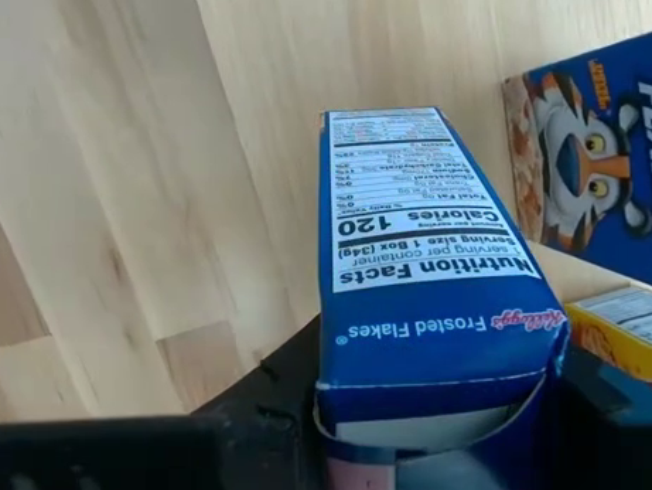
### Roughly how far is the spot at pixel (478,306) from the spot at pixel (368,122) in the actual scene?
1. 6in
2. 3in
2

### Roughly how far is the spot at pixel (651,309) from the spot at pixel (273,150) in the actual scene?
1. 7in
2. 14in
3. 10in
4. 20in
1

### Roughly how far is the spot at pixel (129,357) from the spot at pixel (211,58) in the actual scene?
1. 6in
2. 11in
1

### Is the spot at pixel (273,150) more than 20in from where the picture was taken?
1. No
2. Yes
1

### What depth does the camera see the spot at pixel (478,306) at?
3in

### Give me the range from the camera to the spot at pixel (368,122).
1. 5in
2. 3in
1

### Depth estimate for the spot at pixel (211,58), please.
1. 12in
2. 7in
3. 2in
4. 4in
2

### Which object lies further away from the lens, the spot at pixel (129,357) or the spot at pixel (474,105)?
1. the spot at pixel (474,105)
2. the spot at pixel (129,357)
2

